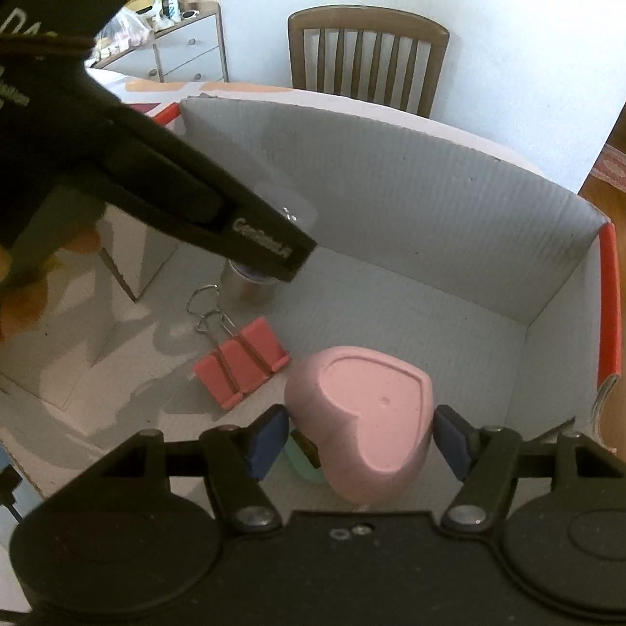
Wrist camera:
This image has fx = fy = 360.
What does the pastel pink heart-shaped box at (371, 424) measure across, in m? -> 0.051 meters.
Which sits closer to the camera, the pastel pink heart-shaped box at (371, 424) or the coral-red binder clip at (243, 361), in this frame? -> The pastel pink heart-shaped box.
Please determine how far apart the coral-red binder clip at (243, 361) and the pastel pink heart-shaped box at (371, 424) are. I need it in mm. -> 102 millimeters.
